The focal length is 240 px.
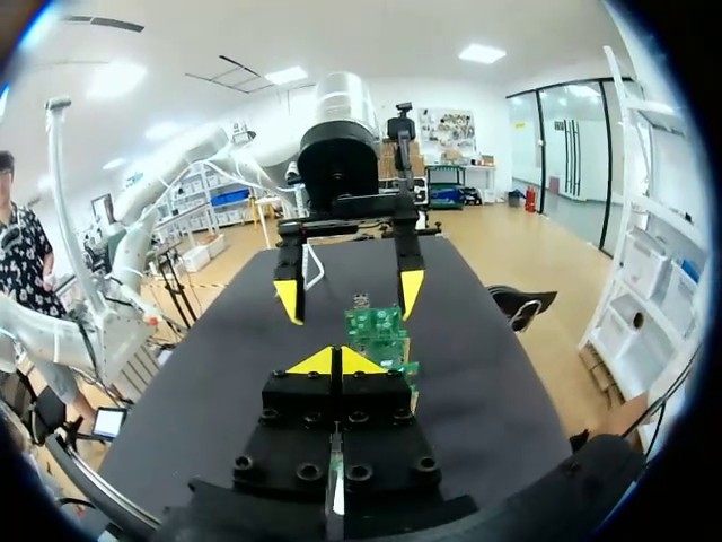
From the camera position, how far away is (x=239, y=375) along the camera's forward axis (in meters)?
0.345

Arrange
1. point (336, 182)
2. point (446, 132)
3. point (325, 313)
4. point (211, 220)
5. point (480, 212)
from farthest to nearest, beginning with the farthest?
point (211, 220)
point (446, 132)
point (480, 212)
point (325, 313)
point (336, 182)

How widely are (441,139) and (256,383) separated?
14.801 feet

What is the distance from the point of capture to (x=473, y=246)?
2.313 metres

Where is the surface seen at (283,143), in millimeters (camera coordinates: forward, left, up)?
(318, 93, 180)

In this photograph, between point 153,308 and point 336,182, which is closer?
point 336,182

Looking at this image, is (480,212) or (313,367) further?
(480,212)

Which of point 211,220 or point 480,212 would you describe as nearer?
point 480,212

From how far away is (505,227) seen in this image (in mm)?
2673

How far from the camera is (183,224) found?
4303 millimetres

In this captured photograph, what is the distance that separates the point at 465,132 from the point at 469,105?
1.939 feet

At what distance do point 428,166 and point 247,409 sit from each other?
4097 millimetres

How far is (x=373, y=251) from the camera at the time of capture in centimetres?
72.6

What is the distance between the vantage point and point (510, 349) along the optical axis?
0.307 m

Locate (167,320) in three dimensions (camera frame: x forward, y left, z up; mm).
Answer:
(725, 701, -223)

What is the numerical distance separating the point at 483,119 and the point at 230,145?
4.720m

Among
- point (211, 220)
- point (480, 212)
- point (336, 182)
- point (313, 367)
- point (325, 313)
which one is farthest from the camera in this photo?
point (211, 220)

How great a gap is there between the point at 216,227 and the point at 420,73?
4912 mm

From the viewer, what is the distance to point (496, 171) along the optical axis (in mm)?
3747

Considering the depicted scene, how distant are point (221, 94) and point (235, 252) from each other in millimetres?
2861

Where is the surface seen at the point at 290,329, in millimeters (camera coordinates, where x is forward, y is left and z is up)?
(449, 109, -129)

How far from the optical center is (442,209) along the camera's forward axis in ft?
11.866

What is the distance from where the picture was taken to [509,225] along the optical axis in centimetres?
272.4
